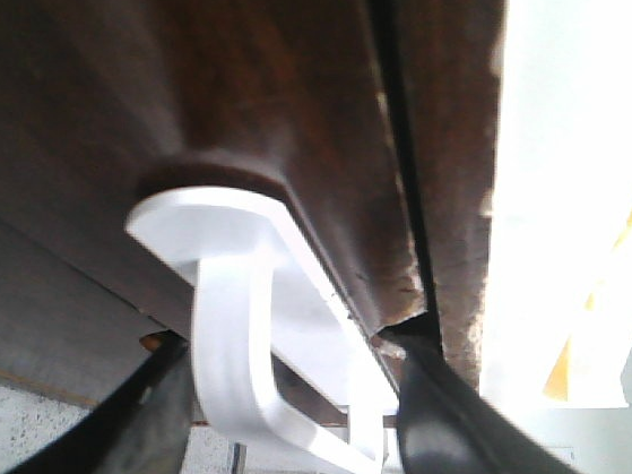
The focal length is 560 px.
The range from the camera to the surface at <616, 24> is 7.8 cm.
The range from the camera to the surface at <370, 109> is 7.8 cm.
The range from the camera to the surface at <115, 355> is 20.6 cm.
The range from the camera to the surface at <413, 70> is 7.2 cm.
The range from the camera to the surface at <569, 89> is 8.9 cm.
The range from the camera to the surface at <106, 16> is 6.4 cm.
